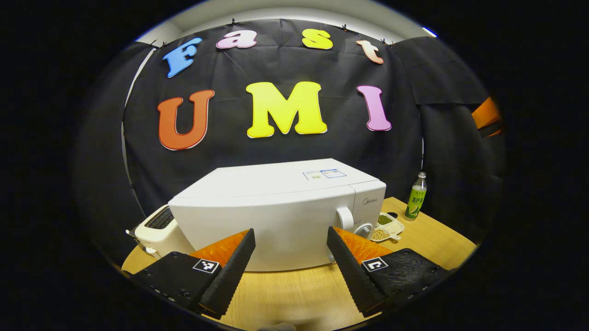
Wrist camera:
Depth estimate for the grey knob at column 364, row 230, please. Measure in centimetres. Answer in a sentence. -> That's 24.7 cm.
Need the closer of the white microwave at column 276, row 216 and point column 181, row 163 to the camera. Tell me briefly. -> Going with the white microwave at column 276, row 216.
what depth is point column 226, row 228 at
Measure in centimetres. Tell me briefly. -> About 20.2 cm from the camera.
